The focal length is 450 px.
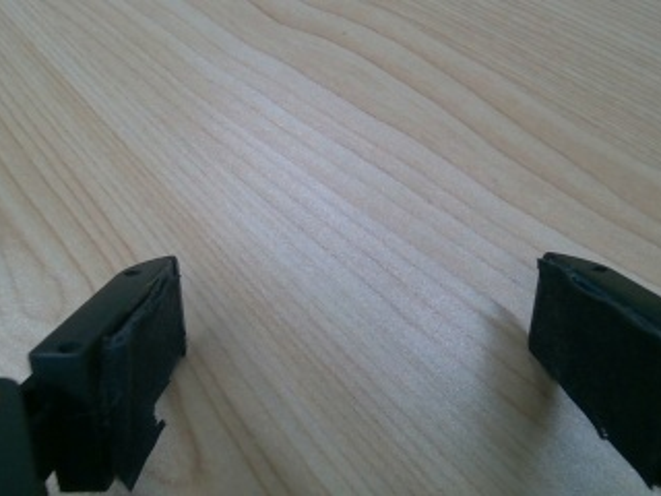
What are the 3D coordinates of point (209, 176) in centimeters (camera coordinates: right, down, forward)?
(-3.4, -2.0, 12.4)

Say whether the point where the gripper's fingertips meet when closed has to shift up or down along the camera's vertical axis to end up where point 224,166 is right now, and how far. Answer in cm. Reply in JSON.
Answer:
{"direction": "up", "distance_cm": 3.2}

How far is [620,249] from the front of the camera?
0.381 feet

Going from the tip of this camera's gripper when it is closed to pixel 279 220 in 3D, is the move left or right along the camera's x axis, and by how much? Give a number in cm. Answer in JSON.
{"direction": "left", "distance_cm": 1.9}

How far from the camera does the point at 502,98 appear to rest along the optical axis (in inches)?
5.57

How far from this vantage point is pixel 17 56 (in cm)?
14.6

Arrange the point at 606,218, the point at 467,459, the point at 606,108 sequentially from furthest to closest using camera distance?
the point at 606,108 → the point at 606,218 → the point at 467,459

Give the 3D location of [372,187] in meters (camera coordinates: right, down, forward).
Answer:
(0.012, -0.017, 0.123)

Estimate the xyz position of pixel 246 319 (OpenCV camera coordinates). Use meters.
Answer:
(-0.020, 0.017, 0.104)

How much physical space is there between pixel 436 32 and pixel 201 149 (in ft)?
0.302

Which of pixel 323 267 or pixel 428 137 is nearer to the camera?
pixel 323 267

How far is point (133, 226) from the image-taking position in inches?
4.55

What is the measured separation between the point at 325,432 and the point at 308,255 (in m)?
0.042

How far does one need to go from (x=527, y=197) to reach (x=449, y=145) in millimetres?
26

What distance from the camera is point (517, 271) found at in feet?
0.368

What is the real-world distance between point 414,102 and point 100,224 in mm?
98

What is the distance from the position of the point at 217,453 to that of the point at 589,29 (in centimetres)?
17.8

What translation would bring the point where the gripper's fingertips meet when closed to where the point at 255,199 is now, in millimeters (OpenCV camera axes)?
(-26, -22, 8)

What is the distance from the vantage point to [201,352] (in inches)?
3.95

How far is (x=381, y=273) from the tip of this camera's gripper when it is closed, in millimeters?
7

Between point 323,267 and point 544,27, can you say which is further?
point 544,27

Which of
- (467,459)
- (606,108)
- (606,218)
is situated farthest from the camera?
(606,108)

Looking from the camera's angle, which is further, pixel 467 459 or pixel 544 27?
pixel 544 27

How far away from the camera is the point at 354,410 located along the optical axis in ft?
0.313

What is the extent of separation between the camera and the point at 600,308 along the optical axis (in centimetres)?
7.3

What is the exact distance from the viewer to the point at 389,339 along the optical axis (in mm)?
103

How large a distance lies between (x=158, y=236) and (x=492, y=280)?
0.085m
